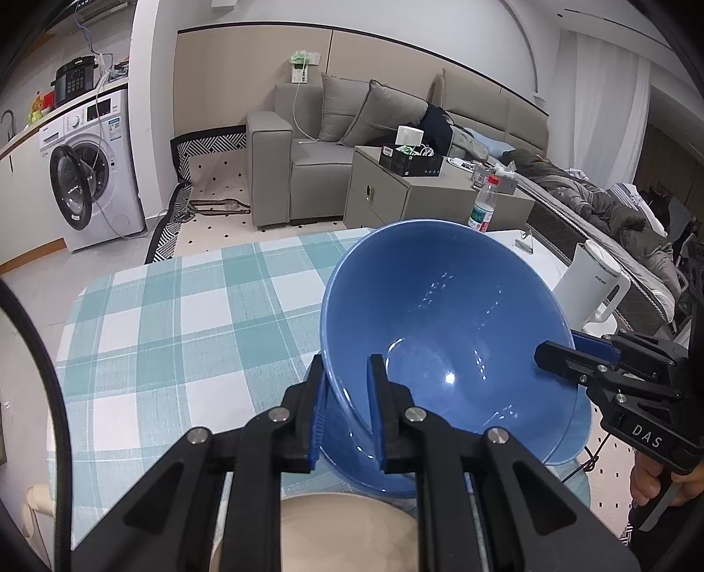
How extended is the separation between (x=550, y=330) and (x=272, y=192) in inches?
48.85

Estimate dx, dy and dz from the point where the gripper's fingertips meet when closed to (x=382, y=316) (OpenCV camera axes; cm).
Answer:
(2.2, -1.9, 4.8)

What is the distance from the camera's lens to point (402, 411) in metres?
0.080

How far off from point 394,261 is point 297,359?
0.659ft

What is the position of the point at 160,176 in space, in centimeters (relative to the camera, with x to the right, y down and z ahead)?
(-103.9, -63.5, 110.9)

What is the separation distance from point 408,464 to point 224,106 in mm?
1962

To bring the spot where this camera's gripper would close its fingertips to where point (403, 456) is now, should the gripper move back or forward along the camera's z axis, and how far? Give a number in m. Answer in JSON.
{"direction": "back", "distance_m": 0.067}

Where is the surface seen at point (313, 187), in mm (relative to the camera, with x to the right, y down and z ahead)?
(-173, -503, 1220)

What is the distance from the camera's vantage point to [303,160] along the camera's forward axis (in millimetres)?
1158

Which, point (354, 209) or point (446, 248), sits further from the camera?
point (354, 209)

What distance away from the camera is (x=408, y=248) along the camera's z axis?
0.571 ft

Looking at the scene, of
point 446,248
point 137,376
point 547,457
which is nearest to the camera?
point 547,457

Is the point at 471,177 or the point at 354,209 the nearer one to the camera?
the point at 471,177

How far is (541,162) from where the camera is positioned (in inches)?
53.86

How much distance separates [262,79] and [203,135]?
0.535m

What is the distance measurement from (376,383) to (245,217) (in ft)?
4.851

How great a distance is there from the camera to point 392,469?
6.3 centimetres

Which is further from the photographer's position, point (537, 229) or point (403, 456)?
point (537, 229)

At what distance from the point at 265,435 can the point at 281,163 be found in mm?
1216

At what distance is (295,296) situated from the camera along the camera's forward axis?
0.394m

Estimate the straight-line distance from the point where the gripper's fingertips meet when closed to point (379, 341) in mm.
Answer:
51

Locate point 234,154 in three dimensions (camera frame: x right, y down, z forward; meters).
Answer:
(-0.801, -0.958, 1.572)

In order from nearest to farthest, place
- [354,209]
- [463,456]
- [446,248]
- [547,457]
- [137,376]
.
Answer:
[463,456], [547,457], [446,248], [137,376], [354,209]

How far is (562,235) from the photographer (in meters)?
1.134

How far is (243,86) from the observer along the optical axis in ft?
4.146

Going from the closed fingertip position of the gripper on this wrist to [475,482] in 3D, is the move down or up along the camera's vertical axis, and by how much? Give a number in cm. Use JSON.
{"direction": "down", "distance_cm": 2.2}

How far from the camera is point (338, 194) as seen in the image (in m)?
1.294
